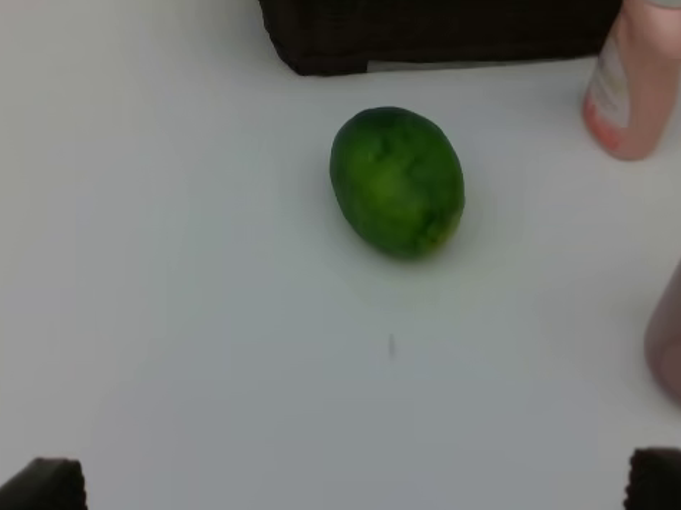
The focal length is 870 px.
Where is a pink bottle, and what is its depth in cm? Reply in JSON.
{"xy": [655, 35], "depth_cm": 42.3}
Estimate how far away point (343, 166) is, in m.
0.435
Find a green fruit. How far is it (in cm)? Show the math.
Location: (394, 164)
Opposite edges: (377, 109), (419, 255)
Apparent size = √((419 − 377)² + (255 − 109)²) = 152 px
Real size ≈ 7.8 cm
Distance from the camera = focal length × real size / apparent size = 870 × 7.8 / 152 = 44.6 cm
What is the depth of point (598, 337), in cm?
42.5
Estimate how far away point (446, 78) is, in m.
0.534
